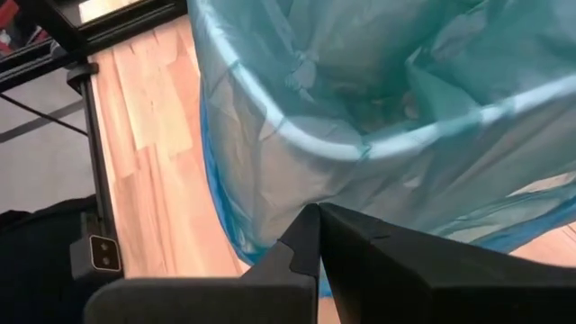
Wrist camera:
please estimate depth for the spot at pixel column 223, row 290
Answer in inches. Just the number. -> 1.4
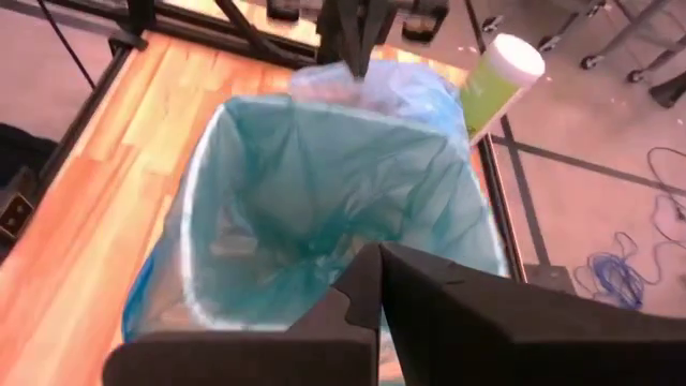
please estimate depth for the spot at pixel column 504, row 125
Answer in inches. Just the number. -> 88.4
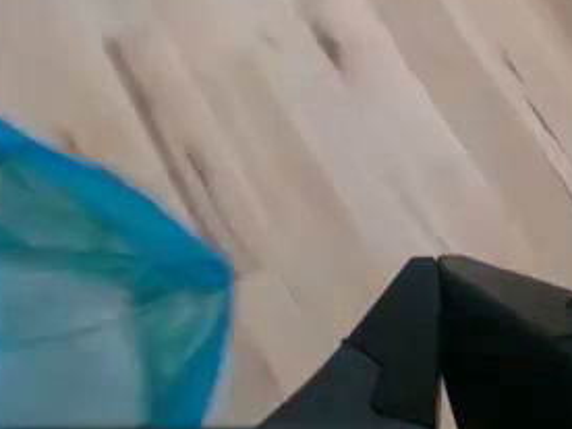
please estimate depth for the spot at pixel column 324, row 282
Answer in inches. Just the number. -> 16.9
